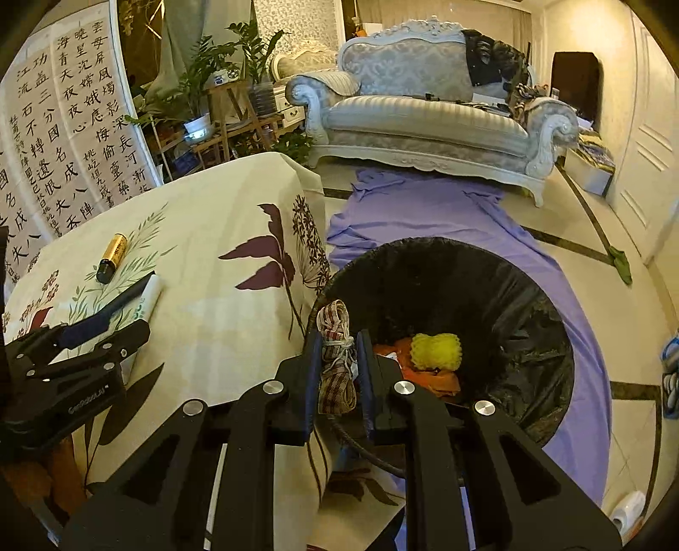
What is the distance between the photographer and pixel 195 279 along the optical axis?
0.645 ft

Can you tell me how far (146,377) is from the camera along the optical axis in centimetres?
13.7

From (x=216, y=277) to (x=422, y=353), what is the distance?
0.261 m

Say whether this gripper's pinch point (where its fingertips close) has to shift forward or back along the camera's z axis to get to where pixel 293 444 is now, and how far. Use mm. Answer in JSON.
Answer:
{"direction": "back", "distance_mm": 65}

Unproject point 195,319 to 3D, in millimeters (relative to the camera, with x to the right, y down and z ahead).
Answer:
(-106, 33, 168)

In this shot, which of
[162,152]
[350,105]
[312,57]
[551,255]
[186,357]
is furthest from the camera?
[312,57]

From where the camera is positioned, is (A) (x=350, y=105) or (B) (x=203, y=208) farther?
(A) (x=350, y=105)

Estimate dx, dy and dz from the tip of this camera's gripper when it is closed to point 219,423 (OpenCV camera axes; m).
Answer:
(-0.038, 0.009, -0.065)

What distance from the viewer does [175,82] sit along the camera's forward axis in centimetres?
94.7

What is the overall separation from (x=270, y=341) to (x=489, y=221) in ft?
4.461

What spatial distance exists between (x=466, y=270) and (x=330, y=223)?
40.51 inches

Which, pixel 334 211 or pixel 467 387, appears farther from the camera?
pixel 334 211

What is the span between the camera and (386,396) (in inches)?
3.05

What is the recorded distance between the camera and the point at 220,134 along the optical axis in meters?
1.175

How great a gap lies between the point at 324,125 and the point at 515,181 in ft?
4.233

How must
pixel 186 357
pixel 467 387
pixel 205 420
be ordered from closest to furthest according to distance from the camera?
pixel 205 420 < pixel 186 357 < pixel 467 387

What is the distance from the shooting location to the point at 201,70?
94.9cm

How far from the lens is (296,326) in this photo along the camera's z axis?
210 millimetres

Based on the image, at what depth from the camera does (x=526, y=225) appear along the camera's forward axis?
117.0 centimetres

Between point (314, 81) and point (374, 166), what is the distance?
72.4 centimetres

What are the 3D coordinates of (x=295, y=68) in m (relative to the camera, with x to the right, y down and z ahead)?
(-0.547, -2.513, 2.452)

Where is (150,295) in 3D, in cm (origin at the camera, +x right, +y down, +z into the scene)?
(-15.6, 1.8, 17.3)

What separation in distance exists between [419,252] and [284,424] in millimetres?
281

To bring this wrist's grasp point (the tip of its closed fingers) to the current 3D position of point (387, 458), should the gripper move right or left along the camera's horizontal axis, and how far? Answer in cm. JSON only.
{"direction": "right", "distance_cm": 3.2}

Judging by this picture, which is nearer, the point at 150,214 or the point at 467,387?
the point at 467,387

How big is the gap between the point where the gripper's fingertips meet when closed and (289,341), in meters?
0.058

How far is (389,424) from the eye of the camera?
66 mm
